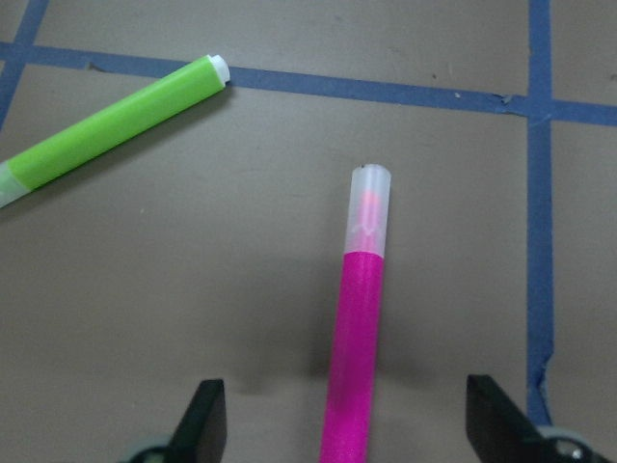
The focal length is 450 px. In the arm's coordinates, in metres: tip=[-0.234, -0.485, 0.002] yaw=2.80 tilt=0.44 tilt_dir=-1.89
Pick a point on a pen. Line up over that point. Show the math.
Pen: pixel (69, 149)
Spot straight below the gripper: (343, 393)
Offset right in the picture ≈ -0.108 m
Offset up in the picture ≈ 0.097 m
Picture right, in the arm's axes = (cos(yaw), sin(yaw)) = (cos(2.80), sin(2.80)) = (-0.942, 0.335)
Picture up, in the arm's axes = (-sin(yaw), cos(yaw)) = (-0.335, -0.942)
Move = offset right × picture right + offset up × picture up = -0.108 × (-0.942, 0.335) + 0.097 × (-0.335, -0.942) = (0.069, -0.128) m
Goal = tip + move = (-0.234, -0.485) + (0.069, -0.128) = (-0.165, -0.613) m
Length of the move = √(0.069² + (-0.128)²) = 0.145 m
Already lined up (within 0.02 m)? 0.145 ≥ 0.02, so no
